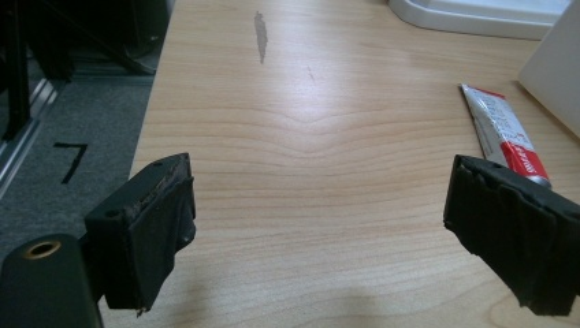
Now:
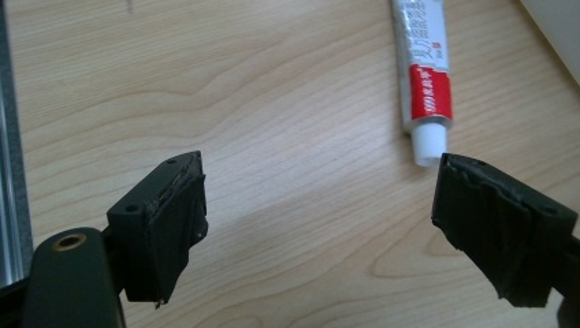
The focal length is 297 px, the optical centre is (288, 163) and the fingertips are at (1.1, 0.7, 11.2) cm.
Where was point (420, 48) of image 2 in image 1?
[508, 133]
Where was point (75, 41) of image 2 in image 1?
[214, 67]
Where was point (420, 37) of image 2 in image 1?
[505, 127]
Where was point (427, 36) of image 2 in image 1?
[510, 127]
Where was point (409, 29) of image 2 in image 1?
[494, 121]
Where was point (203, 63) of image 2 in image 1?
[317, 106]
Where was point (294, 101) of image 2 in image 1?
[395, 150]
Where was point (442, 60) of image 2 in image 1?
[528, 144]
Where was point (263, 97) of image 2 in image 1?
[368, 141]
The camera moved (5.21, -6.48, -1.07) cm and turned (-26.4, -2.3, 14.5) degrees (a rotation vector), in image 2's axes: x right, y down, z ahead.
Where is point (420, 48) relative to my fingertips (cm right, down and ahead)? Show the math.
Match in image 1: (508, 133)
Lens distortion: small
With the camera's turn undone = (508, 133) rotated by (26.4, 2.3, -14.5) degrees = (544, -105)
Parallax in y = -105 - 48 = -153 px
Pixels from centre = -105 - 163 = -268 px
Depth = (focal length * move down - pixels from centre * move ahead) / parallax = (297 * (-6.48) - (-268) * (-1.07)) / (-153) = (-1924.56 - 286.76) / (-153) = -2211.32 / (-153) = 14.5 cm
Right of the camera = (x - centre x) * depth / focal length = (420 - 288) * 14.5 / 297 = 6.4 cm
Down from the camera = (y - centre y) * depth / focal length = (48 - 163) * 14.5 / 297 = -5.6 cm
From the fingertips = (right, down, depth) - fingertips = (6.4, -5.6, 14.5) - (1.1, 0.7, 11.2) = (5.3, -6.3, 3.3) cm
Between the fingers? no
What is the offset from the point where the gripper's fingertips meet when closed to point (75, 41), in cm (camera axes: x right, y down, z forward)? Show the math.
Match in image 1: (214, 67)
Lens distortion: small
With the camera's turn undone = (214, 67) rotated by (26.4, 2.3, -14.5) degrees = (158, -91)
Parallax in y = -91 - 41 = -132 px
Pixels from centre = -91 - 163 = -254 px
Depth = (focal length * move down - pixels from centre * move ahead) / parallax = (297 * (-6.48) - (-254) * (-1.07)) / (-132) = (-1924.56 - 271.78) / (-132) = -2196.34 / (-132) = 16.6 cm
Right of the camera = (x - centre x) * depth / focal length = (75 - 288) * 16.6 / 297 = -11.9 cm
Down from the camera = (y - centre y) * depth / focal length = (41 - 163) * 16.6 / 297 = -6.8 cm
From the fingertips = (right, down, depth) - fingertips = (-11.9, -6.8, 16.6) - (1.1, 0.7, 11.2) = (-13.0, -7.5, 5.4) cm
Between the fingers? no
